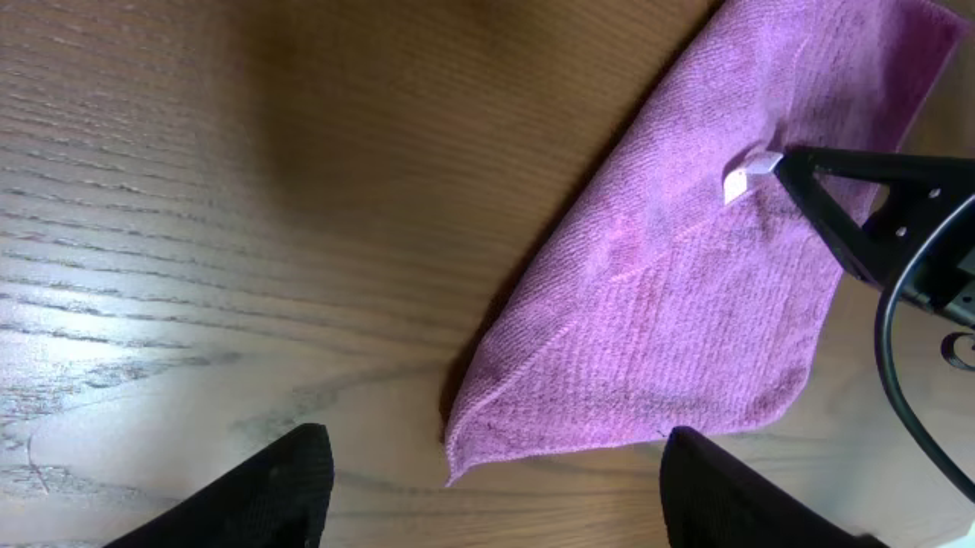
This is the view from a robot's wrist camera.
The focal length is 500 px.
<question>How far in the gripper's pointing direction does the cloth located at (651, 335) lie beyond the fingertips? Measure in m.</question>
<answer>Looks like 0.167 m.</answer>
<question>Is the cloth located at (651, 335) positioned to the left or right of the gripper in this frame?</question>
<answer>Right, as far as I can tell.</answer>
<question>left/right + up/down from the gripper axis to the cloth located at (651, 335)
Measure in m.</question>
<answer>You'd move 0.091 m right and 0.083 m down.</answer>
